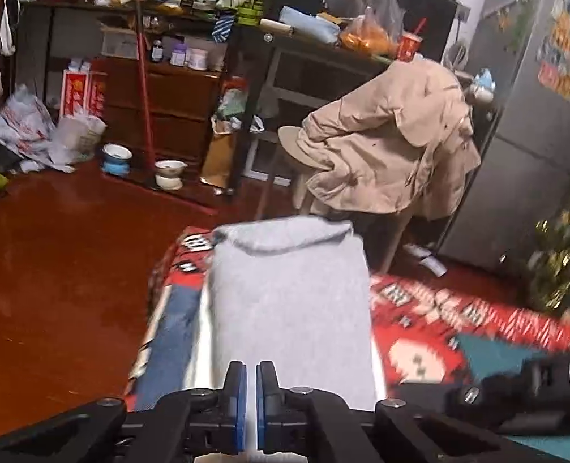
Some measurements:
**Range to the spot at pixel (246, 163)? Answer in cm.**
approximately 182.4 centimeters

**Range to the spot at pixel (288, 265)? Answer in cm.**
approximately 31.4 centimeters

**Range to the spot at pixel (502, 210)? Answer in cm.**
approximately 172.4 centimeters

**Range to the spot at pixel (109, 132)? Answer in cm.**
approximately 175.9 centimeters

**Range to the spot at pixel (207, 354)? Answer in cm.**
approximately 24.1 centimeters

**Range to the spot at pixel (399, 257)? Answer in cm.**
approximately 179.3 centimeters

